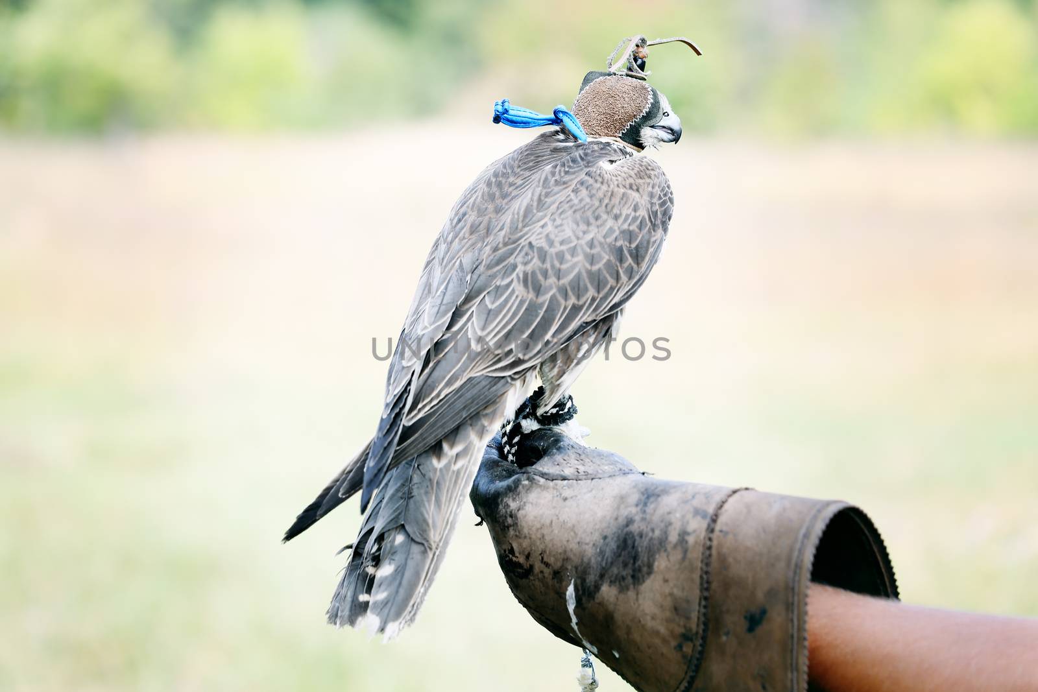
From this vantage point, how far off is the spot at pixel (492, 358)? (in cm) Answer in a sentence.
The spot at pixel (492, 358) appears at a camera distance of 80.7 cm.
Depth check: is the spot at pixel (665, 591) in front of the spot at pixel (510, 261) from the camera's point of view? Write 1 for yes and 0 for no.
1
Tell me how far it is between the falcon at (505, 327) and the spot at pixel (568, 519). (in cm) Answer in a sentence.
distance from the falcon at (505, 327) to the spot at pixel (568, 519) is roughly 14.4 cm
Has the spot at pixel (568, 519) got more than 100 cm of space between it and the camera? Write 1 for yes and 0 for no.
0
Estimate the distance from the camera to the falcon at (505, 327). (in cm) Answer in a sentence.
The distance from the camera to the falcon at (505, 327) comes out to 81.7 cm.
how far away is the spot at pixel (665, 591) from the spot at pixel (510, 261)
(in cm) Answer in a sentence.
The actual distance between the spot at pixel (510, 261) and the spot at pixel (665, 591) is close to 26.1 cm.
